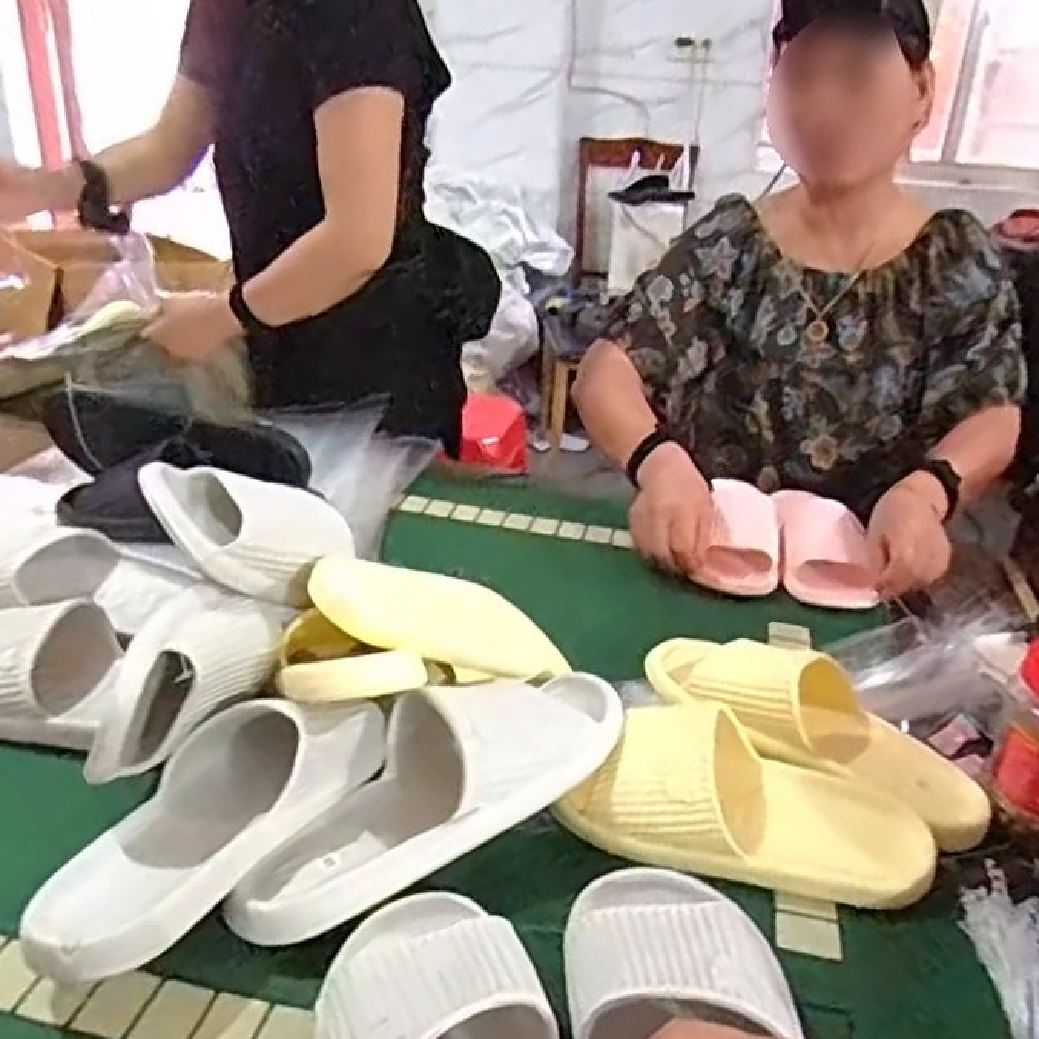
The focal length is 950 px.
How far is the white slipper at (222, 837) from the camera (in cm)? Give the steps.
Opposite edges: (44, 976), (370, 703)
Actual size across the line of sight ~ 25.3 cm
Apparent size = sqrt((370 - 44)**2 + (976 - 703)**2) = 425 px
Distance from the camera = focal length * actual size / apparent size = 950 * 25.3 / 425 = 56.6 cm
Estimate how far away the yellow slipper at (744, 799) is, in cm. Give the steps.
Opposite edges: (563, 796), (935, 876)
Actual size across the line of sight ~ 25.3 cm
Apparent size = sqrt((935 - 563)**2 + (876 - 796)**2) = 381 px
Distance from the camera = focal length * actual size / apparent size = 950 * 25.3 / 381 = 63.1 cm
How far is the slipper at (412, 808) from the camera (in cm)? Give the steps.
Opposite edges: (222, 914), (614, 689)
Actual size across the line of sight ~ 28.6 cm
Apparent size = sqrt((614 - 222)**2 + (914 - 689)**2) = 452 px
Distance from the camera = focal length * actual size / apparent size = 950 * 28.6 / 452 = 60.1 cm
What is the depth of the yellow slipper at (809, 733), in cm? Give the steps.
Opposite edges: (663, 641), (991, 819)
Actual size across the line of sight ~ 27.4 cm
Apparent size = sqrt((991 - 663)**2 + (819 - 641)**2) = 373 px
Distance from the camera = focal length * actual size / apparent size = 950 * 27.4 / 373 = 69.8 cm
